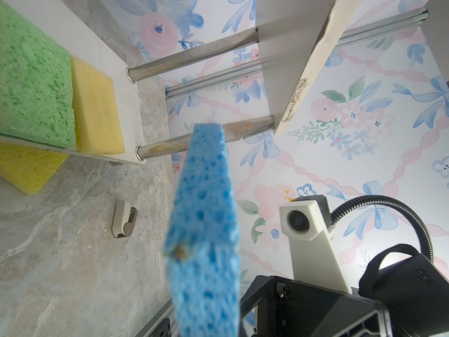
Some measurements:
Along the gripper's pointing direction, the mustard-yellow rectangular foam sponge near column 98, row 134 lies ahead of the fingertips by 7.5 inches.
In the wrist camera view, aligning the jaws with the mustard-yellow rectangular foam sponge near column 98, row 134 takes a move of 6.1 inches left and 0.6 inches up.
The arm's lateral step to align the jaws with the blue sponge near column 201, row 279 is 0.1 inches left.
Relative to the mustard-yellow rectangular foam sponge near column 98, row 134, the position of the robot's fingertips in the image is lower.
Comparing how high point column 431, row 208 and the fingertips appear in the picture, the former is higher.
